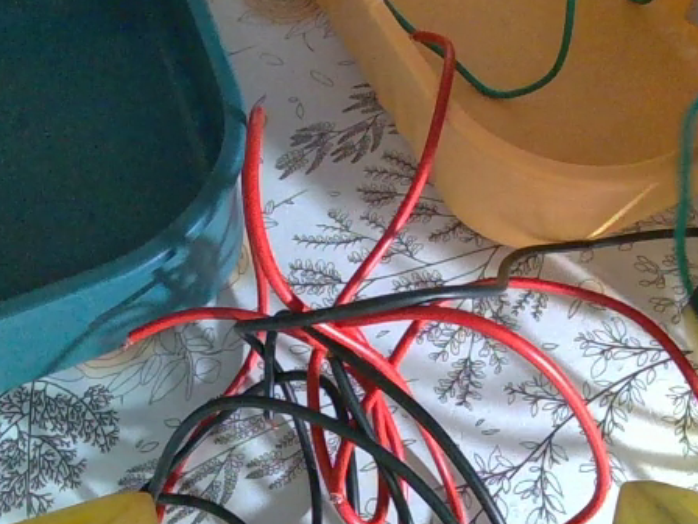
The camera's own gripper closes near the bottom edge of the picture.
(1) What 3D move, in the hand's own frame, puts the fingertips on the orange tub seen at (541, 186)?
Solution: 1.7 inches to the right; 1.0 inches up; 3.7 inches forward
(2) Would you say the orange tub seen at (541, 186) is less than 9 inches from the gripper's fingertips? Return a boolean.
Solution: true
